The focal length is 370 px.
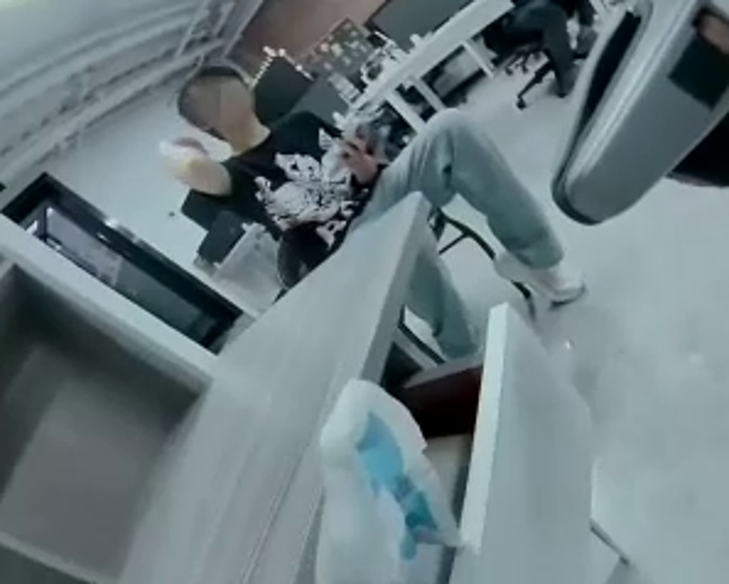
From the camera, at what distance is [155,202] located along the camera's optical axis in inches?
138.70

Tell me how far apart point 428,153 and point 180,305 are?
3384 mm

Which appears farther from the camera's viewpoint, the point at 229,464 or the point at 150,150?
the point at 150,150

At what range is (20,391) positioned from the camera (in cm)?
36.1

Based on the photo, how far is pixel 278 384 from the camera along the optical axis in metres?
0.22

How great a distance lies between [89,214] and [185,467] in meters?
3.81

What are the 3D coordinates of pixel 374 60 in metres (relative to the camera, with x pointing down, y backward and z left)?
(-1.411, -2.201, -0.056)

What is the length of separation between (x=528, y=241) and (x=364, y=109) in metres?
1.53

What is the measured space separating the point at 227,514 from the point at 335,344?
10.9cm

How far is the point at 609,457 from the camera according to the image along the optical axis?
692mm

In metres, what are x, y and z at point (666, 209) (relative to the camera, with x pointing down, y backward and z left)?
(-0.328, -1.058, -0.973)

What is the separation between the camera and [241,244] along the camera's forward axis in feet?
10.59

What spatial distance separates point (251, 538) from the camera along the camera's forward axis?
0.427ft

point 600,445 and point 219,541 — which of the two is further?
point 600,445

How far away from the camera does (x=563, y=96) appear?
2.26m

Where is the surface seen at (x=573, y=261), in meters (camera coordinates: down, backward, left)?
(-0.135, -1.218, -0.715)

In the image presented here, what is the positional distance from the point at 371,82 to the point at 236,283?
229.2 cm

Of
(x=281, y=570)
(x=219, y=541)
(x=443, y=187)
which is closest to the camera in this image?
(x=281, y=570)

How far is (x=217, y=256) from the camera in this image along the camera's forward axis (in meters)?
3.42

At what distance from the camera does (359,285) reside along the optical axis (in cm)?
22.2

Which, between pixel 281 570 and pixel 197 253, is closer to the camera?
pixel 281 570

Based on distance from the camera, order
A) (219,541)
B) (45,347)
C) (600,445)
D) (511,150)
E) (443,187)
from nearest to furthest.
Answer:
(219,541) → (45,347) → (600,445) → (443,187) → (511,150)

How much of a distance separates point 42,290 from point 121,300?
16.8 centimetres
